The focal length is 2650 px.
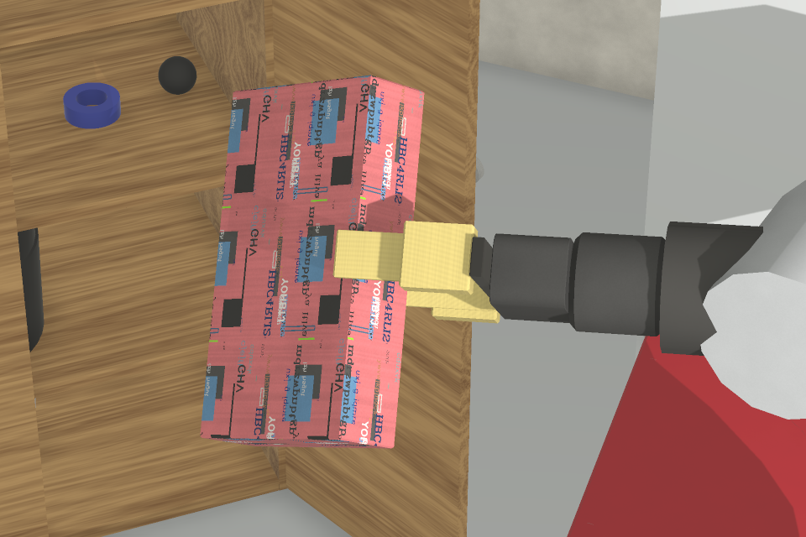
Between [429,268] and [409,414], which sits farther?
[409,414]

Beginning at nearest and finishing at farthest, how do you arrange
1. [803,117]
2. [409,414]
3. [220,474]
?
[803,117] → [409,414] → [220,474]

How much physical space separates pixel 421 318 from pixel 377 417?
1319mm

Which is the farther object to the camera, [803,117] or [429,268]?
[803,117]

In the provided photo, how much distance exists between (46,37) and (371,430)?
129.1 cm

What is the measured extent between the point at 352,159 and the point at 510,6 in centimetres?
231.4

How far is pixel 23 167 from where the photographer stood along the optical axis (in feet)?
8.66

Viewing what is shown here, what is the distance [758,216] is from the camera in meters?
1.56

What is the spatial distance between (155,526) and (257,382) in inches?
63.50

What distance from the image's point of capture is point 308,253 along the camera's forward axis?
4.150 feet

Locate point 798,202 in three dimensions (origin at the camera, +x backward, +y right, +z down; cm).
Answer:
(-124.9, 18.6, -3.1)

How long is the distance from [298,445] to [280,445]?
1.1 cm

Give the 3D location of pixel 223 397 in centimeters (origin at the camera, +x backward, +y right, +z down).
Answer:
(-128.9, -8.7, 6.3)

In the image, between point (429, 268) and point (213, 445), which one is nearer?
point (429, 268)

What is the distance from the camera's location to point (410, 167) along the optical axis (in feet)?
4.18

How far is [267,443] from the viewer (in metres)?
1.29

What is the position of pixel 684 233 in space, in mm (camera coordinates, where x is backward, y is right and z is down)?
(-1242, 132, -16)

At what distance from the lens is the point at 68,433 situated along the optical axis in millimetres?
2961

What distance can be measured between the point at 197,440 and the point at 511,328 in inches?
16.61

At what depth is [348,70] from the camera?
248.9 centimetres

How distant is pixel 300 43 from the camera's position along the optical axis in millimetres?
2530

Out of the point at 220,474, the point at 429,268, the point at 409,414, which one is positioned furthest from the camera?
the point at 220,474

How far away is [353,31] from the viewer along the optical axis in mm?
2456
